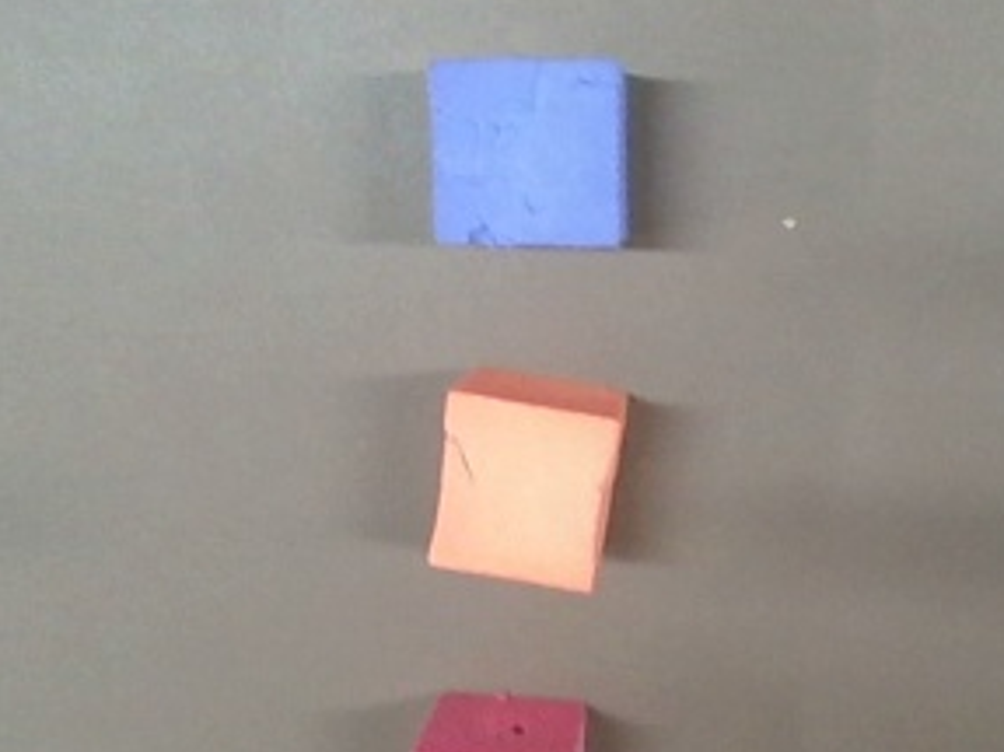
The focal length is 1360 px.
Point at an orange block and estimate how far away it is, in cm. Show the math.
Pixel: (533, 445)
Edges: (443, 463), (612, 493)
Size in the image = sqrt((612 - 443)**2 + (493 - 463)**2) = 172 px
Actual size ~ 6.0 cm
Distance = focal length * actual size / size in the image = 1360 * 6.0 / 172 = 47.4 cm
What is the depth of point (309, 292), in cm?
51.3
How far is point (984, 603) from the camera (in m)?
0.540
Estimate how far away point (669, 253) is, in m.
0.507
